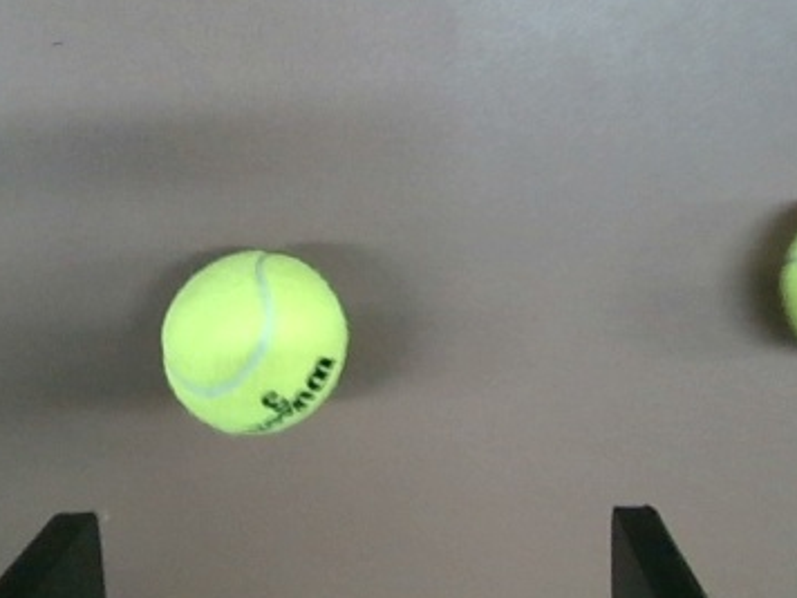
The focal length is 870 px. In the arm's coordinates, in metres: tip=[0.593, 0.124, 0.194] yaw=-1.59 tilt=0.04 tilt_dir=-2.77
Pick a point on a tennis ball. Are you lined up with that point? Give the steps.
Tennis ball: pixel (254, 332)
Going straight down, the gripper lands at: (376, 285)
Gap right in the image ≈ -0.041 m
Gap up in the image ≈ -0.001 m
Image right, in the arm's axes = (cos(yaw), sin(yaw)) = (cos(-1.59), sin(-1.59)) = (-0.019, -1.000)
Image up, in the arm's axes = (-sin(yaw), cos(yaw)) = (1.000, -0.019)
Move = gap right * image right + gap up * image up = -0.041 * (-0.019, -1.000) + (-0.001) * (1.000, -0.019) = (0.000, 0.041) m
New position = tip + move = (0.593, 0.124) + (0.000, 0.041) = (0.593, 0.165) m
Distance to move = sqrt(0.000^2 + 0.041^2) = 0.041 m
Lined up (within 0.02 m)? 0.041 >= 0.02, so no
